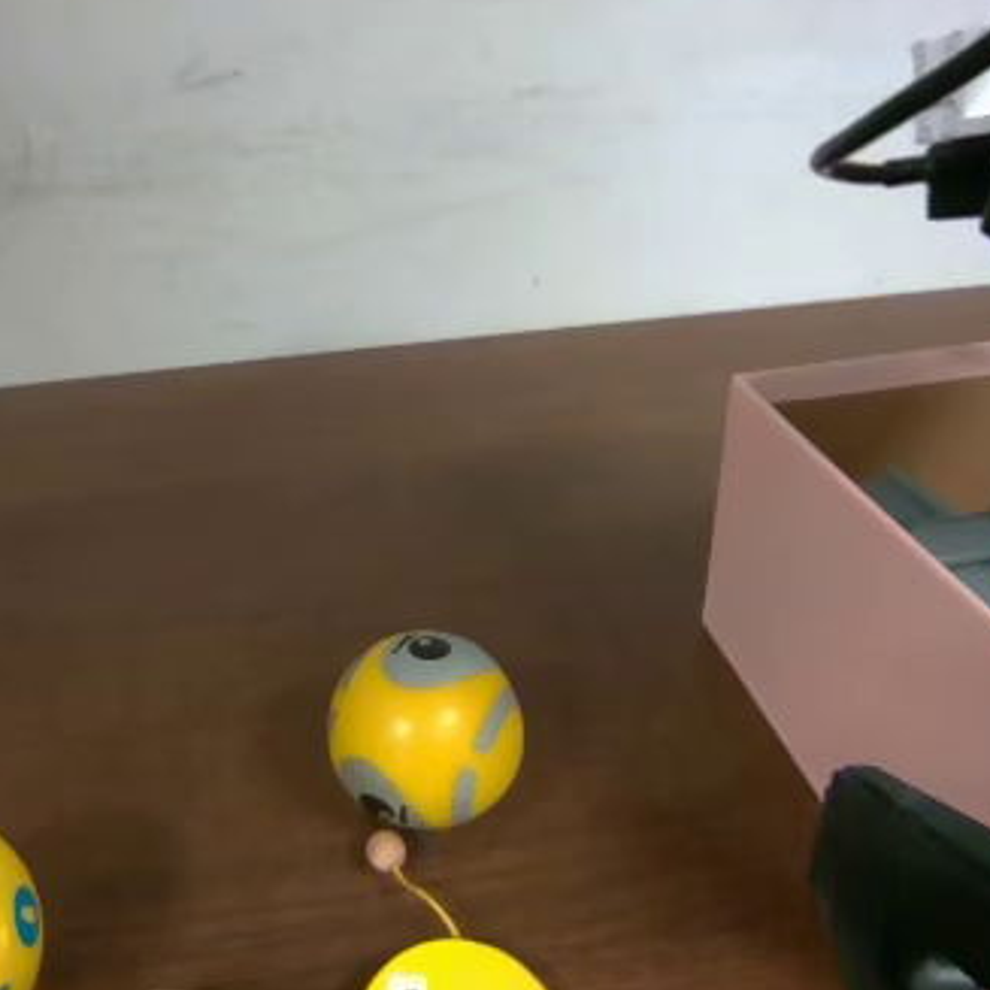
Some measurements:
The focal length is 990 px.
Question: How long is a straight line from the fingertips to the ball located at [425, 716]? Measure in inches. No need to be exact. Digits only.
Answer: 7

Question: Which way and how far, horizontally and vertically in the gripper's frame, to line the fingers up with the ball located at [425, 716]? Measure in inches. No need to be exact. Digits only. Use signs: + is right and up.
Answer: 1, -4

